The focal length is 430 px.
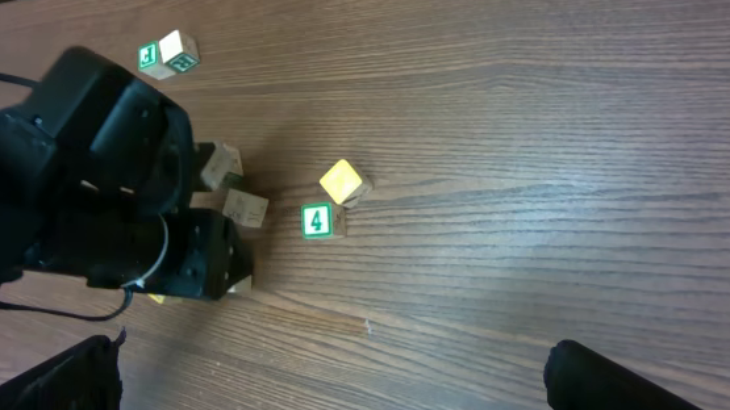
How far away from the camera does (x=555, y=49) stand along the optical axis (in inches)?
13.84

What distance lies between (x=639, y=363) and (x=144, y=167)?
0.35 metres

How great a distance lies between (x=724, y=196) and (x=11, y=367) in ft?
2.58

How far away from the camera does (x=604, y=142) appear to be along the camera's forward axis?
13.02 inches

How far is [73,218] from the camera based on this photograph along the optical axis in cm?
22.7

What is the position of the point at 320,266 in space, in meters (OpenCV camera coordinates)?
(-0.043, 0.058, 0.402)

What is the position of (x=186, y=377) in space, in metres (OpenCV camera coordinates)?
(-0.189, 0.183, 0.440)

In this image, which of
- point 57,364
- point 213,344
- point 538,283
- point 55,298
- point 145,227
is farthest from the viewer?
point 55,298

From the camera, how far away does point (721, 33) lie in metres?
0.31

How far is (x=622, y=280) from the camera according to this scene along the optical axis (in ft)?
1.03

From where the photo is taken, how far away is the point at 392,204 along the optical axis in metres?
0.38

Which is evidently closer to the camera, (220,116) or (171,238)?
(171,238)

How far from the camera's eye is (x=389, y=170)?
0.39 m

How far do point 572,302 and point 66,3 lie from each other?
75.2cm

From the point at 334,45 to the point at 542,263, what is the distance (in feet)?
0.92

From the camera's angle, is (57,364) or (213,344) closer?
(57,364)

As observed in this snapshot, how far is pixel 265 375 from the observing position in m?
0.41

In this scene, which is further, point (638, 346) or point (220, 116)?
point (220, 116)

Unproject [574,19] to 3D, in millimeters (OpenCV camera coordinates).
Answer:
(168, -150, 350)

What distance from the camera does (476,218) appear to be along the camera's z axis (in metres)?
0.36

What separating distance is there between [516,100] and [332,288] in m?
0.23

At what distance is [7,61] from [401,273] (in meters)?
0.71

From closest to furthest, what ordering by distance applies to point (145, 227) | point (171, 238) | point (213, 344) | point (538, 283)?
point (145, 227), point (171, 238), point (538, 283), point (213, 344)
